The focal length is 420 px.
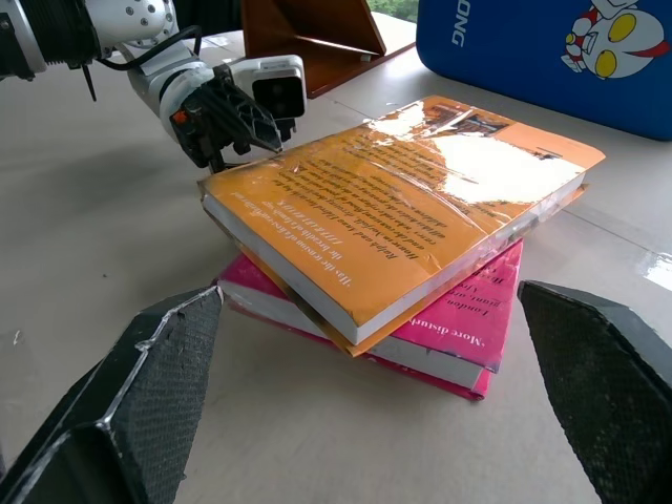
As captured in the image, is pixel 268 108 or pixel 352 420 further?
pixel 268 108

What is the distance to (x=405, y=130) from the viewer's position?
292 millimetres

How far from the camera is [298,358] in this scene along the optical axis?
21.7cm

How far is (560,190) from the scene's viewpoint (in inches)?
9.52

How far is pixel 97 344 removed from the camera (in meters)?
0.22

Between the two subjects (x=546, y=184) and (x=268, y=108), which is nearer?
(x=546, y=184)

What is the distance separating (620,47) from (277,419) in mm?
460

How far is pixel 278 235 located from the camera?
0.663ft

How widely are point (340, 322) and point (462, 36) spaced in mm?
463

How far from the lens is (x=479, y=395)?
19.8cm

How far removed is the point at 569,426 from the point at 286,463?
13.3cm

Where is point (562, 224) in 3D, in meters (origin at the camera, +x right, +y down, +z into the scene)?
(0.176, -0.021, 0.310)

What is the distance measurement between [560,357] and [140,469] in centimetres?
7.8

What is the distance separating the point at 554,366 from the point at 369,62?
0.55 m

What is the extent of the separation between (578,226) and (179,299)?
315 millimetres

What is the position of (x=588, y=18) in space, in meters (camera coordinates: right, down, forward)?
(0.254, -0.229, 0.401)

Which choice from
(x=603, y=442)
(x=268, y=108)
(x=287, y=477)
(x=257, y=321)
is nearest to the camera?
(x=603, y=442)

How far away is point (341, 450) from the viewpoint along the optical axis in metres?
0.18

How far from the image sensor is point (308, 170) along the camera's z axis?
0.25m

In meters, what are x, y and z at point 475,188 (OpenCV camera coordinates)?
(0.083, -0.036, 0.234)

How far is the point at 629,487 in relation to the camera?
6.3cm

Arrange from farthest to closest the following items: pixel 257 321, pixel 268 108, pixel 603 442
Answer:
pixel 268 108, pixel 257 321, pixel 603 442

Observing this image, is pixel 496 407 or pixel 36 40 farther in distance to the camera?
pixel 36 40
